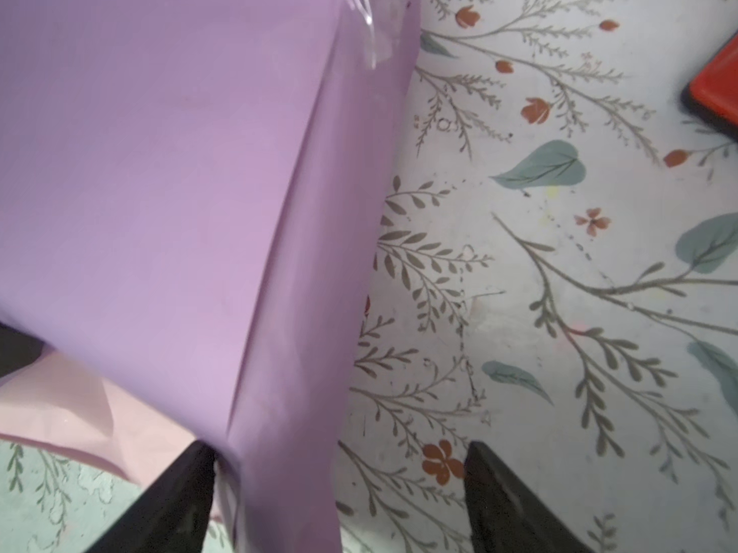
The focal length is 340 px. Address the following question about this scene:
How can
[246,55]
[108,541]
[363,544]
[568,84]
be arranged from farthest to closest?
[568,84]
[363,544]
[246,55]
[108,541]

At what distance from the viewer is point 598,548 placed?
11.9 cm

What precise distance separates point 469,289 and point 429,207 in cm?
3.6

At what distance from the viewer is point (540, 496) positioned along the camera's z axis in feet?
0.40

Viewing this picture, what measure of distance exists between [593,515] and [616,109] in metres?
0.14

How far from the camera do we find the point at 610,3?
154mm

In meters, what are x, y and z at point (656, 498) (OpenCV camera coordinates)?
(0.092, 0.067, 0.120)

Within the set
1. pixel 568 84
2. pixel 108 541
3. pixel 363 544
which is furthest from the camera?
pixel 568 84

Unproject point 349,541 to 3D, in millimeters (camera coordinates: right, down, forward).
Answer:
(-8, 91, 127)

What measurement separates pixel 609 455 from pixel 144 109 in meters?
0.17

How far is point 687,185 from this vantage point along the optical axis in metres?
0.14

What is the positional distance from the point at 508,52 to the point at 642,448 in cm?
15.5

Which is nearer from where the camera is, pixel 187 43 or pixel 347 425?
pixel 187 43

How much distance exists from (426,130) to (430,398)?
10.7cm

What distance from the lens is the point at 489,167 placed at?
14.7 centimetres

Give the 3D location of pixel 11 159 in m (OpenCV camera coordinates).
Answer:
(-0.096, -0.029, 0.081)

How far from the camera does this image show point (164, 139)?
0.254ft

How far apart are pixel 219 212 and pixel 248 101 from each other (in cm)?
2.6

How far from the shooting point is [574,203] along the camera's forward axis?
0.14m

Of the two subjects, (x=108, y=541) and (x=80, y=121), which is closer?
(x=108, y=541)

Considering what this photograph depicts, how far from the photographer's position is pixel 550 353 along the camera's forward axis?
13.1 cm

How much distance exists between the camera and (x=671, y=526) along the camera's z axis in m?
0.12

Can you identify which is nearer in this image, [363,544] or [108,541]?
[108,541]
